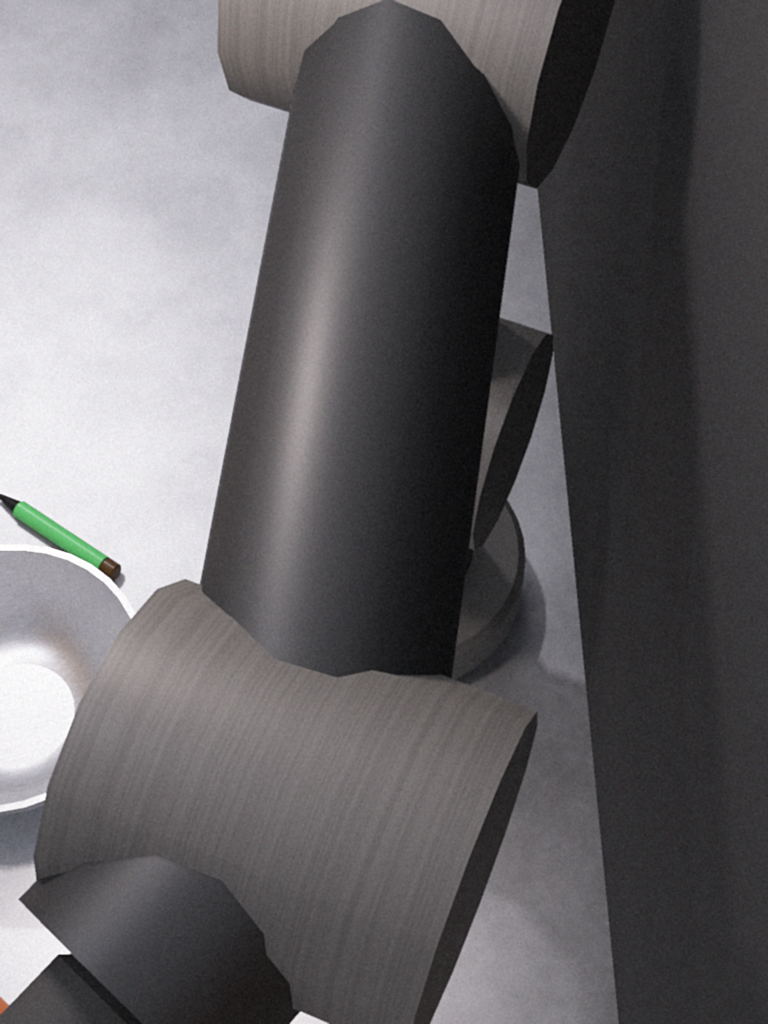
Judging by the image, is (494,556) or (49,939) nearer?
(49,939)

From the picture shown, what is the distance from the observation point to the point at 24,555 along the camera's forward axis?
84.4 cm

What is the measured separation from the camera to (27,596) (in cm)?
86.0

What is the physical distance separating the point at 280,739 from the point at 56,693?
17.58 inches

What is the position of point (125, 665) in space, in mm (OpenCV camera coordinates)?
(-69, 41, 444)

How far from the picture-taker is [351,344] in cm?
48.3

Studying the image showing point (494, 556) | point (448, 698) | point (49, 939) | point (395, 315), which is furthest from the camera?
point (494, 556)

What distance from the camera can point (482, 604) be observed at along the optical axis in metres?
0.846

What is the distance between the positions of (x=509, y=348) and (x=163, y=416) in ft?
1.001

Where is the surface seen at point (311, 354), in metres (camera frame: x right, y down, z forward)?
(-0.021, -0.046, 0.485)

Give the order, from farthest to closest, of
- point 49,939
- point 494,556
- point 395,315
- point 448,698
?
point 494,556, point 49,939, point 395,315, point 448,698

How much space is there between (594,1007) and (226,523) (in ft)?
1.314

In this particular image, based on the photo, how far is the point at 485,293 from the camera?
0.510 metres

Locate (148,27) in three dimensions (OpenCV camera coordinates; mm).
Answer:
(-157, -324, 1107)

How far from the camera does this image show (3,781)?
2.718 ft

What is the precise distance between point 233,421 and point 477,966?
0.386 m

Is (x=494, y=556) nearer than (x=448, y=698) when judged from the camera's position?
No

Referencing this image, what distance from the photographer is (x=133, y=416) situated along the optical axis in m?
0.947

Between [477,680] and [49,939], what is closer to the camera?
[49,939]

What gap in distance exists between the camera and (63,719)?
847 mm

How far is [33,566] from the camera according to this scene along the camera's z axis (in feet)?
2.785

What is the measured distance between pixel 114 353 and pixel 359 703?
56.8cm

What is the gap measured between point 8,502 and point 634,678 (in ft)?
1.251
